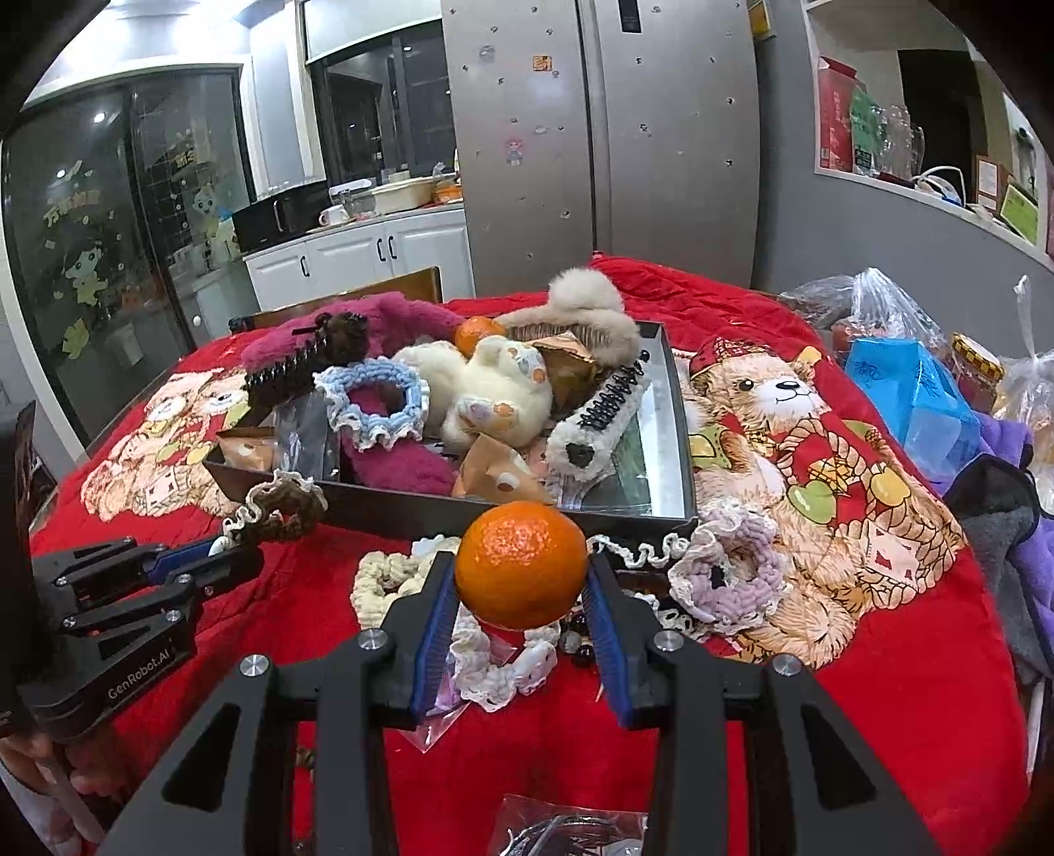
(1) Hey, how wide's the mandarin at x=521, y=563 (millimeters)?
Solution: 35
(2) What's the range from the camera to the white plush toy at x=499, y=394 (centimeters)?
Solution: 22.4
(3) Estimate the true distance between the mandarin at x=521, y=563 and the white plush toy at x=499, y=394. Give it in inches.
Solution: 5.5
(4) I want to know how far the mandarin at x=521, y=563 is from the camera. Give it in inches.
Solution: 4.0
